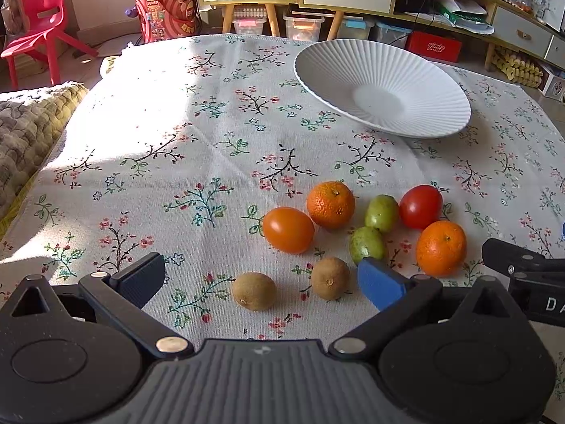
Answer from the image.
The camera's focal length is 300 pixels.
I'm trying to figure out if the white ribbed plate @ x=384, y=87 or the red bucket @ x=166, y=6 is closer to the camera. Which?

the white ribbed plate

I need the width of the smooth orange tomato-like fruit @ x=287, y=228.

approximately 3.6 cm

For my lab report, what is the width of the kiwi @ x=253, y=292?

approximately 2.7 cm

Determine the distance from the white ribbed plate @ x=384, y=87 to the smooth orange tomato-like fruit @ x=287, y=228.

approximately 25.3 cm

How far into the scene is the kiwi @ x=253, y=292, counting from the camera?

approximately 17.1 cm

